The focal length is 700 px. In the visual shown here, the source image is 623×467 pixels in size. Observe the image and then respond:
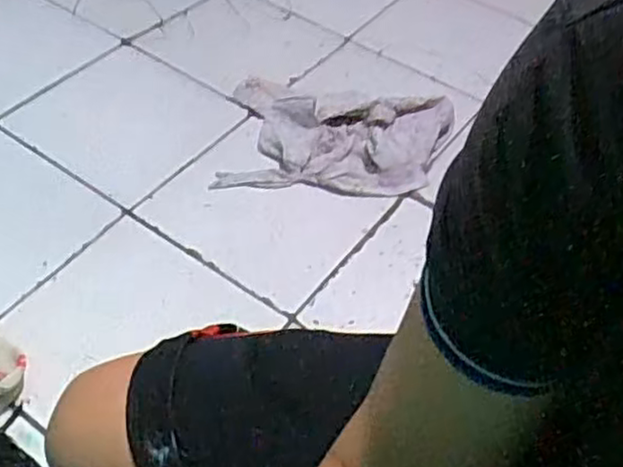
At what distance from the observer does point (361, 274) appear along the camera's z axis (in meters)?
1.006

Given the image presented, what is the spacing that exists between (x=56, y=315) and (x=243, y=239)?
279 mm

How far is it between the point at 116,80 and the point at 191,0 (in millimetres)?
354

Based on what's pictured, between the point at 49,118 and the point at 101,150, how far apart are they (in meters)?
0.107

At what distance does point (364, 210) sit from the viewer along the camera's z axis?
3.559 feet

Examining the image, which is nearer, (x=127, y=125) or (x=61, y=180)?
(x=61, y=180)

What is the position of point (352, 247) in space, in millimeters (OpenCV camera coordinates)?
(61, 21, 1031)

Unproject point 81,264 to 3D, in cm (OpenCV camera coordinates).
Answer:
(-32.0, 4.4, 96.4)

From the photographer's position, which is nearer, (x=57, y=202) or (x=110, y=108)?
(x=57, y=202)

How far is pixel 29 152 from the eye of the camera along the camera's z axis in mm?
1101

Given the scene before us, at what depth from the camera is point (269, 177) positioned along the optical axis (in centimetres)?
111.3

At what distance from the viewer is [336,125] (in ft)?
3.915

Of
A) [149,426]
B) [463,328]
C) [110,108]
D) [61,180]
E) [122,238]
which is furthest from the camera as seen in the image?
[110,108]

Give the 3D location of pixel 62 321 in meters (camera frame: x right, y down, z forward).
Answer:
(-0.322, 0.114, 0.896)

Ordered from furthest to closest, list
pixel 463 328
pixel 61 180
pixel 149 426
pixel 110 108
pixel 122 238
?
pixel 110 108
pixel 61 180
pixel 122 238
pixel 149 426
pixel 463 328

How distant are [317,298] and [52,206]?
1.528 ft

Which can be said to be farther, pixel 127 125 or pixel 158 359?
pixel 127 125

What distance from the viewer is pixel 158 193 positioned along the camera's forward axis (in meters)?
1.050

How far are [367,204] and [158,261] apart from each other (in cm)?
33.5

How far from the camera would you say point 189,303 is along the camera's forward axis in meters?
0.940

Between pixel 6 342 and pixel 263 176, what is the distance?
458 mm

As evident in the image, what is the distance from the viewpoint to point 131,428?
19.35 inches

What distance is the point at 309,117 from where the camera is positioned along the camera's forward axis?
1201 millimetres
